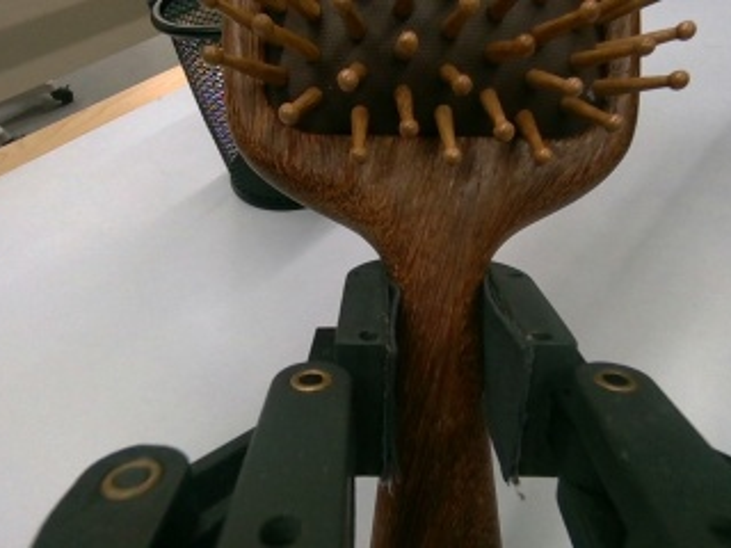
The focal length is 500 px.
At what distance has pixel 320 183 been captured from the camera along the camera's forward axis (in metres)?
0.085

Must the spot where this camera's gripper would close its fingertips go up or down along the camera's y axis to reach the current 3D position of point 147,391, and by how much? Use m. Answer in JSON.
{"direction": "down", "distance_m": 0.040}

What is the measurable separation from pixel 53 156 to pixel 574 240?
0.342 metres

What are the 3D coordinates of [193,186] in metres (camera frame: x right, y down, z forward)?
(-0.103, -0.053, 0.300)

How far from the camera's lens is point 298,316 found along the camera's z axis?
219 millimetres

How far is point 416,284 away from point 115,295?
0.678ft

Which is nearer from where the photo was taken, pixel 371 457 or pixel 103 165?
pixel 371 457

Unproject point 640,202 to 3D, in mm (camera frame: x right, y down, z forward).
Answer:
(134, -35, 235)

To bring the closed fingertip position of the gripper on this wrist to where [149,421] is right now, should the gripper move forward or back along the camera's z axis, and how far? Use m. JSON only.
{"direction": "forward", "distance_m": 0.080}

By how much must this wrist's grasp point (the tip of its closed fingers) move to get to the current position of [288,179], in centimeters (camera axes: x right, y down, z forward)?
(-2.7, -2.4, -2.6)

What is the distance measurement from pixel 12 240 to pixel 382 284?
0.942 ft

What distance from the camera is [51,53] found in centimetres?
119.7

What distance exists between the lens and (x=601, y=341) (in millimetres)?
187

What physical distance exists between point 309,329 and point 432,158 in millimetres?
143

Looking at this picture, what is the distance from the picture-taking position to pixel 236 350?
8.32 inches

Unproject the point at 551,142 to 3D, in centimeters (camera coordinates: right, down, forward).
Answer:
(3.2, -2.2, 8.3)

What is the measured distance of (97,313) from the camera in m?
0.239

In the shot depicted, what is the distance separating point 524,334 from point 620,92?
0.152 ft

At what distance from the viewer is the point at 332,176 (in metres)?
0.085

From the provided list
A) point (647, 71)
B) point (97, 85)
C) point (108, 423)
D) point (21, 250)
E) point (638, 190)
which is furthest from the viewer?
point (97, 85)

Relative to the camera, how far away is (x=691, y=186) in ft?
0.782

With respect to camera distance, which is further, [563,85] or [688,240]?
[688,240]

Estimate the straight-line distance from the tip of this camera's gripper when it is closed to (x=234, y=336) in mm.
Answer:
127

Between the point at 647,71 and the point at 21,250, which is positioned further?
the point at 647,71

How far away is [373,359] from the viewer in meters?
0.070

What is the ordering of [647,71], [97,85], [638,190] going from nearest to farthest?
[638,190] < [647,71] < [97,85]

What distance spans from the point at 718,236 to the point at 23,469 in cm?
29.9
